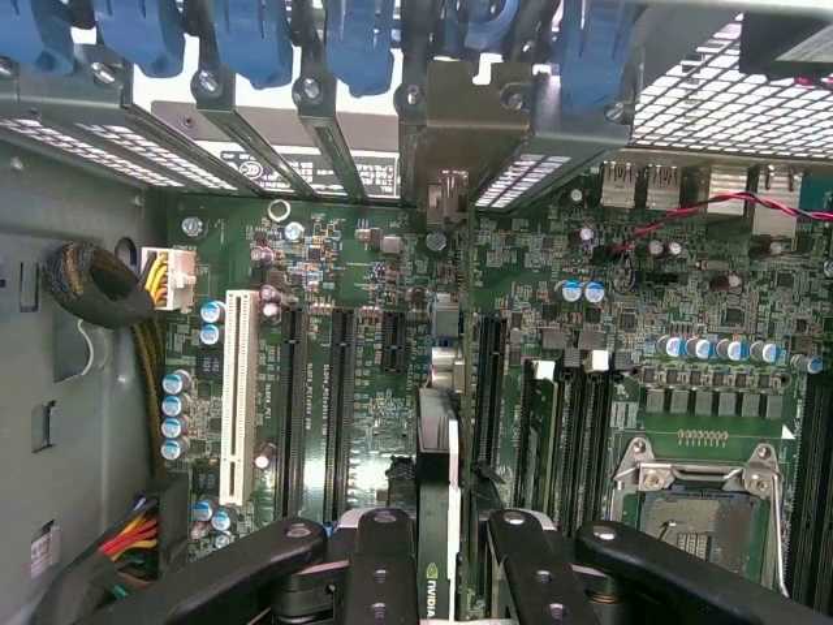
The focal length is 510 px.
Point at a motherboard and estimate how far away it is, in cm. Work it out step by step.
Location: (626, 383)
Edges: (167, 353), (806, 385)
Apparent size = sqrt((806 - 167)^2 + (385 - 353)^2) = 640 px
Real size ≈ 27.3 cm
Distance from the camera = focal length * real size / apparent size = 510 * 27.3 / 640 = 21.8 cm
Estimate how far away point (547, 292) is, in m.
0.214
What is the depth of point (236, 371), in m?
0.204
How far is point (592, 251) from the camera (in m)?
0.213
